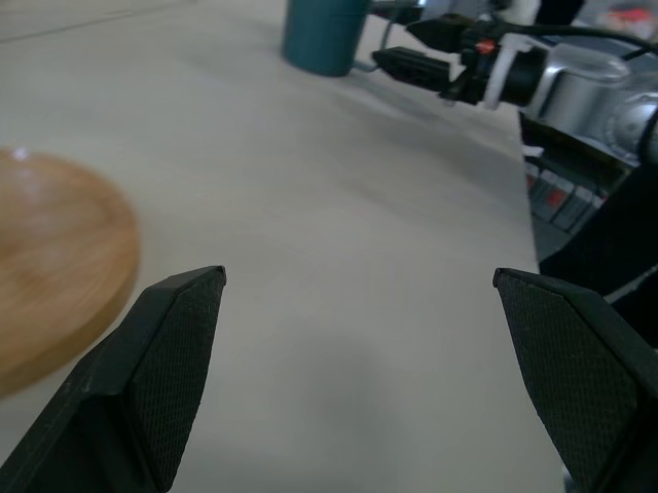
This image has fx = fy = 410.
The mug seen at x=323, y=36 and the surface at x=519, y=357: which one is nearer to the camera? surface at x=519, y=357
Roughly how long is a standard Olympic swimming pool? An Olympic swimming pool is 50 metres long.
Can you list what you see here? I see a round wooden board, a teal cup-like container, another robot arm with a gripper, a pale table, and two dark gripper fingers in the foreground.
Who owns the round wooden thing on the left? I can't tell from the photo who owns it.
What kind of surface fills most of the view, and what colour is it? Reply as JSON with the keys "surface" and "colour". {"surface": "tabletop", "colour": "pale grey"}
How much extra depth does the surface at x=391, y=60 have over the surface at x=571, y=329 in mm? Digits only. 294
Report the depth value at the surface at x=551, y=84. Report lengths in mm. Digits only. 314
